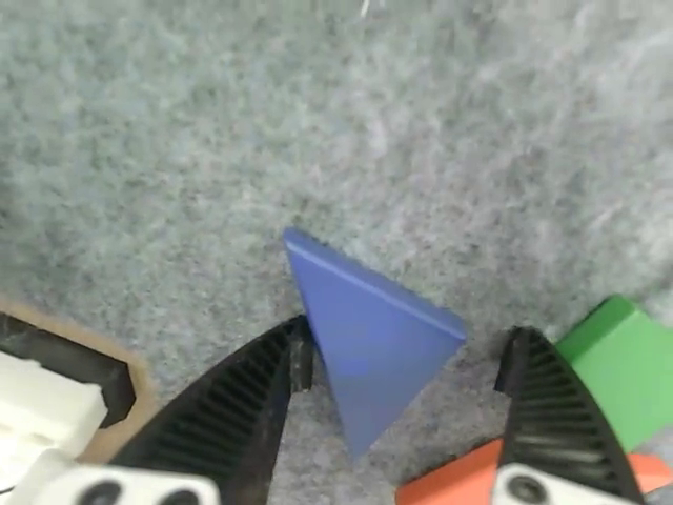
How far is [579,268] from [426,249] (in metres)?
0.04

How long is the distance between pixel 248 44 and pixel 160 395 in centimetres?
8.9

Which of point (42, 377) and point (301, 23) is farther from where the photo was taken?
point (42, 377)

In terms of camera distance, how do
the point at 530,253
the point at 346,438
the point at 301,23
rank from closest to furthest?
the point at 301,23
the point at 530,253
the point at 346,438

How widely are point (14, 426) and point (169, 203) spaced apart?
2.38 inches

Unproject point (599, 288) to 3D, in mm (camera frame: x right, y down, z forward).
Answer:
(58, 8, 110)

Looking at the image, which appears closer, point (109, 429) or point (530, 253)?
point (530, 253)

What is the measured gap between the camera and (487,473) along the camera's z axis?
12.5 cm

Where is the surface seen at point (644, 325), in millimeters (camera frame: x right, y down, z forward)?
(65, 16, 105)

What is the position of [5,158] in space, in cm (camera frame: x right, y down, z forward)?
(-6.9, -1.9, 9.6)

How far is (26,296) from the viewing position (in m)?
0.11

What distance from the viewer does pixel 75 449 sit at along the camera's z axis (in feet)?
0.36

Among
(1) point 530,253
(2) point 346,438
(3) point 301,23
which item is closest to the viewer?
(3) point 301,23

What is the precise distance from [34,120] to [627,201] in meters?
0.12

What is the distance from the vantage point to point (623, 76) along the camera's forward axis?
0.295ft

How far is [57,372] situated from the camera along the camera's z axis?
0.12 meters

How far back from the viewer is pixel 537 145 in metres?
0.10

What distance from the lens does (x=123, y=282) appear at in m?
0.11

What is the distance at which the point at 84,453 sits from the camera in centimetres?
13.5

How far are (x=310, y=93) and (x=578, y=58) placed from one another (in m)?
0.05

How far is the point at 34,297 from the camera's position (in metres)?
0.11

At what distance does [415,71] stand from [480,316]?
58 millimetres

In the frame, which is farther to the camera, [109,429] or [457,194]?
[109,429]
